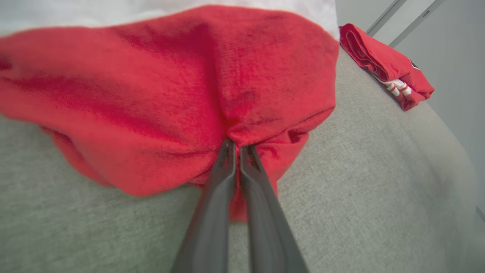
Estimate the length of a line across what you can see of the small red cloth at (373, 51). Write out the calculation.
Physical size ≈ 17.3 cm
Opposite edges: (346, 24), (422, 100)
Apparent size = √((422 − 346)² + (100 − 24)²) = 107 px
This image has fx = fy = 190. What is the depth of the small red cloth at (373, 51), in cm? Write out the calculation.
Distance from the camera = focal length × physical size / apparent size = 190 × 17.3 / 107 = 30.7 cm
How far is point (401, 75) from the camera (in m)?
0.288
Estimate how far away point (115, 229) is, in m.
0.085
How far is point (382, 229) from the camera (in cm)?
14.7
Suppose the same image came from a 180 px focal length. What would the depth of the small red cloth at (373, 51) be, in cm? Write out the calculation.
Distance from the camera = focal length × physical size / apparent size = 180 × 17.3 / 107 = 29.1 cm
